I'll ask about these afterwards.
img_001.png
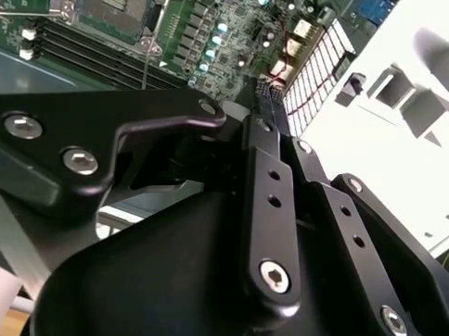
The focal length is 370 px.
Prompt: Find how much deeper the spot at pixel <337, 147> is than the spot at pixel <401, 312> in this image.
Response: That's about 34.0 cm.

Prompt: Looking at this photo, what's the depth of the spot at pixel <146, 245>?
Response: 7.2 cm, roughly.

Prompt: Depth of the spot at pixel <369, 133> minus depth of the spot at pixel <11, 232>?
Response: by 33.1 cm

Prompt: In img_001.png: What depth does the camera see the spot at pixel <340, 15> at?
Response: 20.8 cm or so.

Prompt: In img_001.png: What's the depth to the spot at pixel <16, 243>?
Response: Roughly 7.2 cm from the viewpoint.

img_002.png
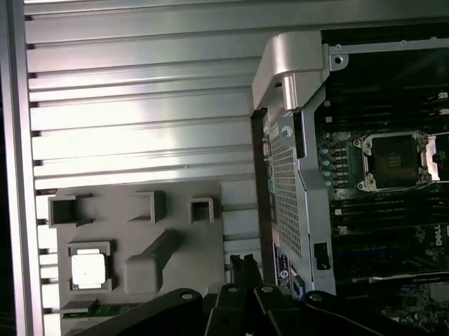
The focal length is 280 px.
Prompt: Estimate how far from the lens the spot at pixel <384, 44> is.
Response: The camera is 20.8 cm from the spot at pixel <384, 44>.

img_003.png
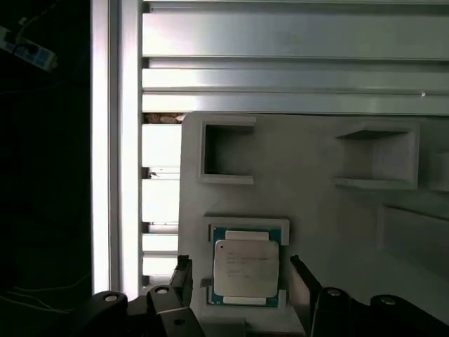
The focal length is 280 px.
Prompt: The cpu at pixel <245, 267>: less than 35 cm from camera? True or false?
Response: true

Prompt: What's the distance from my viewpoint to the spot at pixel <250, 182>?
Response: 15.8 cm.

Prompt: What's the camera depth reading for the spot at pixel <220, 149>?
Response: The camera is 19.6 cm from the spot at pixel <220, 149>.

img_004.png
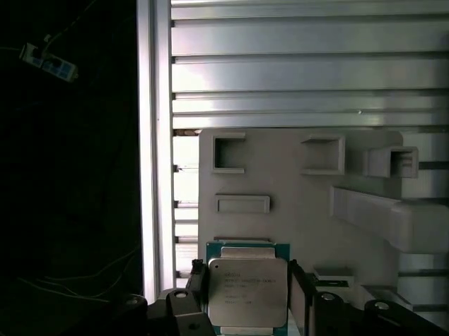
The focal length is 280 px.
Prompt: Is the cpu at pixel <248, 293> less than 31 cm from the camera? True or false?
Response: true

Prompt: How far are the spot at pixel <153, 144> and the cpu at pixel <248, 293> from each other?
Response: About 20.9 cm, straight-line.

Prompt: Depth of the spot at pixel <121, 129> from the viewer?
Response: It's about 112.4 cm away.

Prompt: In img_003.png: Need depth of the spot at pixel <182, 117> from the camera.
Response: 20.3 cm.

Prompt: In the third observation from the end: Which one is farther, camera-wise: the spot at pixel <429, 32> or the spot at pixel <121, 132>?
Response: The spot at pixel <121, 132> is farther.

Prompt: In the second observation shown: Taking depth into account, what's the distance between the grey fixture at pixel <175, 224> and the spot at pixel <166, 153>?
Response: Close to 9.5 cm.

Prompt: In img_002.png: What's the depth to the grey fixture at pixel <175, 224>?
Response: Its depth is about 36.5 cm.

